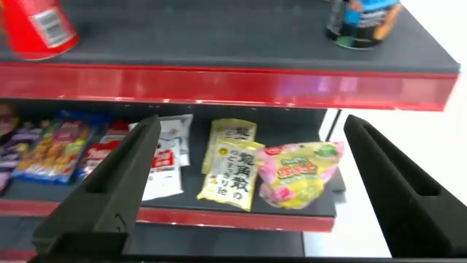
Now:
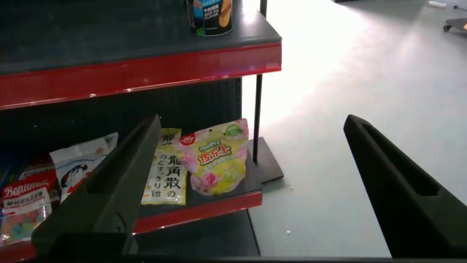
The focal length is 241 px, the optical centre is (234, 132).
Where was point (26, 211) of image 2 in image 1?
hidden
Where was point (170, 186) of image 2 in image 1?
[237, 187]
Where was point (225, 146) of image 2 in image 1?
[311, 164]
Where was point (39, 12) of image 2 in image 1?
out of view
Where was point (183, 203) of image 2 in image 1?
[247, 209]
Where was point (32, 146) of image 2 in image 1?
[116, 112]
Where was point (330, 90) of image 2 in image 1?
hidden
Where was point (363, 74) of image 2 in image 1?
out of view
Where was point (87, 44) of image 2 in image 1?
[202, 36]
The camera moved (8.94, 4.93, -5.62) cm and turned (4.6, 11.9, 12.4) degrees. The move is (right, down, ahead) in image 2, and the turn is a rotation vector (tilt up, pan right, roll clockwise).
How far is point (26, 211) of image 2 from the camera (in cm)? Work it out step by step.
Same point in image 1: hidden, so can't triangulate
Depth by eye ≈ 58.0 cm
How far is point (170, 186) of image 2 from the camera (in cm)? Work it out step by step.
Same point in image 1: (237, 187)
Lens distortion: small
With the camera's turn undone = (237, 187) rotated by (-4.6, -11.9, -12.4) degrees = (201, 212)
Shift in x = 201 - 170 = 31 px
Pixels from centre = 201 - 234 = -33 px
Depth = (focal length × move right - pixels from centre × move ahead) / shift = (241 × 8.94 - (-33) × (-5.62)) / 31 = (2154.54 - 185.46) / 31 = 1969.08 / 31 = 63.5 cm
